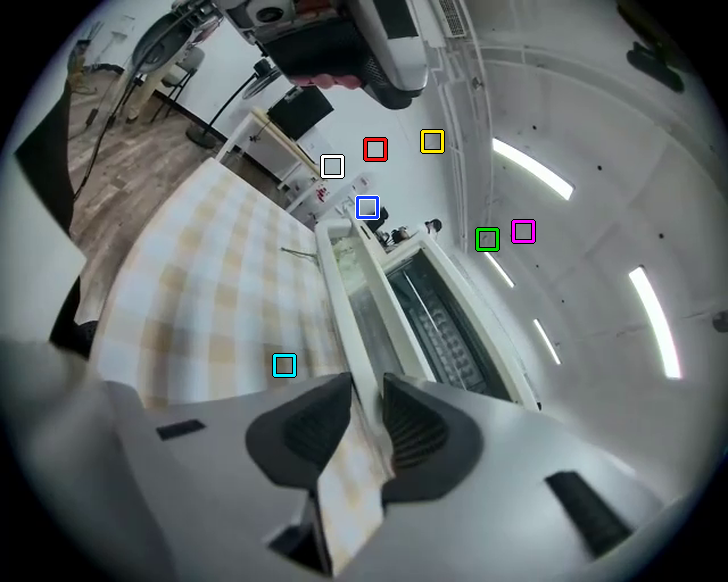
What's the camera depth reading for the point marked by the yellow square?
2.45 metres from the camera.

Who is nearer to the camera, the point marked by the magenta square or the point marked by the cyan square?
The nearer one is the point marked by the cyan square.

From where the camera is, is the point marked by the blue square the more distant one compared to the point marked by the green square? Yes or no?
no

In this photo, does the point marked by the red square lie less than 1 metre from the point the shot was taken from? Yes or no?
no

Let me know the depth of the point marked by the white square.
It's about 2.37 metres away.

